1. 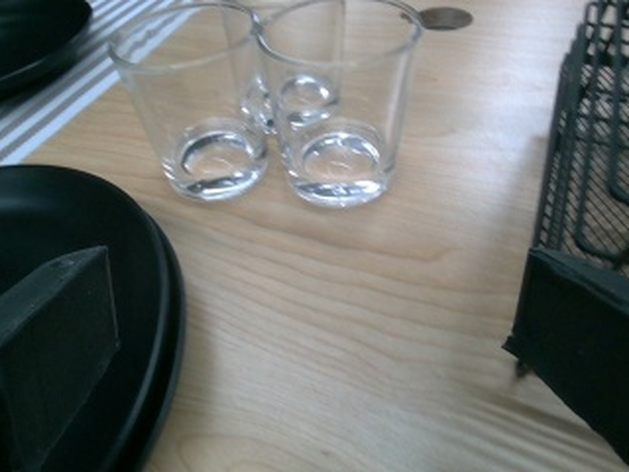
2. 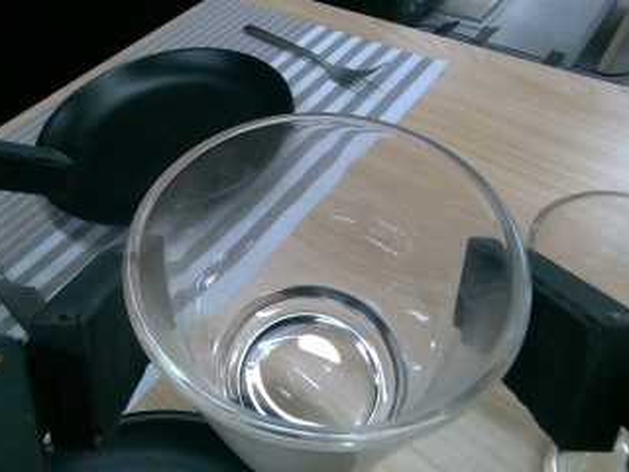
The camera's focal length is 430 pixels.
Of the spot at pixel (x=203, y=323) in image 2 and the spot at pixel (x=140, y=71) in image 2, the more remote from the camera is the spot at pixel (x=140, y=71) in image 2.
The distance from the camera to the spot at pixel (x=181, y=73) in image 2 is 15.5 inches.
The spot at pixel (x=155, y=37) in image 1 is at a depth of 8.7 inches.
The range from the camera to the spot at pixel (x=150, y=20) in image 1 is 8.5 inches.
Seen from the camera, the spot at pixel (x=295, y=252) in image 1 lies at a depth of 8.5 inches.
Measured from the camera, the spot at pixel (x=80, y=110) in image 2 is 14.3 inches away.
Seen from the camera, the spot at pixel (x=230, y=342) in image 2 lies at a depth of 5.1 inches.
